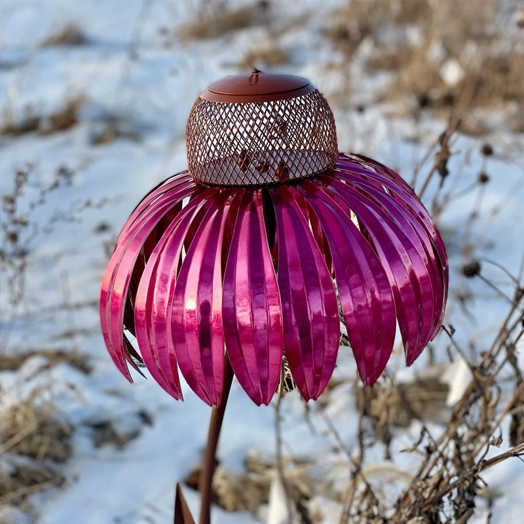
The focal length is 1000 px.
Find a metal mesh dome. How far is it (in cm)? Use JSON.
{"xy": [260, 131], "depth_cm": 73.5}
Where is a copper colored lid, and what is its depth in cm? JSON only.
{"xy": [256, 88], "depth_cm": 74.4}
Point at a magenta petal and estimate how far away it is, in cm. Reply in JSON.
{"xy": [251, 304], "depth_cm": 68.7}
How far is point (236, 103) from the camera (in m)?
0.738
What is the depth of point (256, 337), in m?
0.690
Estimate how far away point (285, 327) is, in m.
0.690
